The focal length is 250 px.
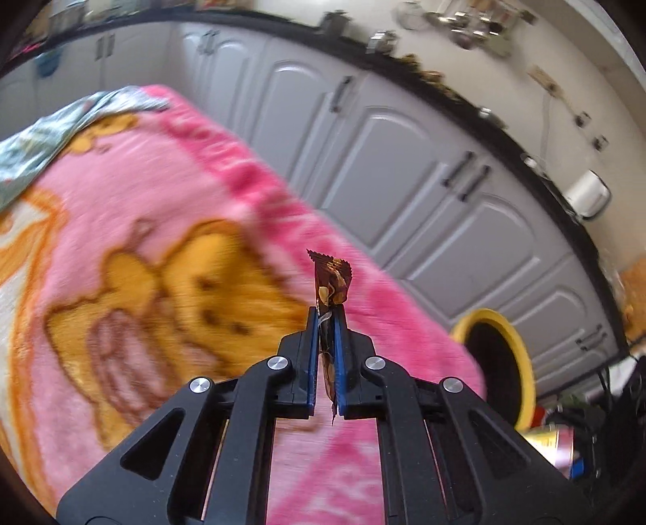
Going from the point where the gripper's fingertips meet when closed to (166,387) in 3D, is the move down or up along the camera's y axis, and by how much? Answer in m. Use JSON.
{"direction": "down", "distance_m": 0.051}

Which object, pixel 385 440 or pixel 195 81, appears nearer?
pixel 385 440

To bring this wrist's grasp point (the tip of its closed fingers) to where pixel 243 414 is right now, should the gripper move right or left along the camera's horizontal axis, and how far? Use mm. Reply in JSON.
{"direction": "left", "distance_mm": 21}

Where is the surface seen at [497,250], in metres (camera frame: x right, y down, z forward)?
(0.513, -0.019, 0.603)

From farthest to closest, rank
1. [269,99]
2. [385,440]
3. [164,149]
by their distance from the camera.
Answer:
[269,99] > [164,149] > [385,440]

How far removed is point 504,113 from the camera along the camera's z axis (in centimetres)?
74.7

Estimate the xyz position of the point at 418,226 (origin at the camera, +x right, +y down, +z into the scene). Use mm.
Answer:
(296, -94, 726)

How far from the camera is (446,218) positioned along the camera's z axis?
659 millimetres

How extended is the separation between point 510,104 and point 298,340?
1256 mm

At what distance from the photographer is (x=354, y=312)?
0.726 ft

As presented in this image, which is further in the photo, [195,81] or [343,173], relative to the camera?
[195,81]

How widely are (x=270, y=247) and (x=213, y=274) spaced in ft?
0.208

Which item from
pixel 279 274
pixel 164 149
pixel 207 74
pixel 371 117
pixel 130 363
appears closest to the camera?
pixel 130 363

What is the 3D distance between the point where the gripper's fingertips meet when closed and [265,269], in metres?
0.098

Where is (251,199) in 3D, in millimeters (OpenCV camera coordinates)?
(-73, -58, 242)

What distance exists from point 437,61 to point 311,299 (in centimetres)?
121.5

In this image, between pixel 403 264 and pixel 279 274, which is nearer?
pixel 279 274

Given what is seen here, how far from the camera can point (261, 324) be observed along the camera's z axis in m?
0.181

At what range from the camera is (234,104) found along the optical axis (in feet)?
2.830

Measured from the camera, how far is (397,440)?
0.046m

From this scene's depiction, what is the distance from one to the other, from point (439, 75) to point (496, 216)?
633 millimetres

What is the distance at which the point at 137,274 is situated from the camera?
15.7 cm

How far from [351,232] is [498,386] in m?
0.685

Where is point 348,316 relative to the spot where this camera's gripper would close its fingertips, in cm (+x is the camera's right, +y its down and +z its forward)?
(2.3, 1.8, 8.6)

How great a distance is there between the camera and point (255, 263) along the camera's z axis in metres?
0.210

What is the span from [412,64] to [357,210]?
0.685 m

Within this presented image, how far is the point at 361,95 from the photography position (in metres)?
0.601
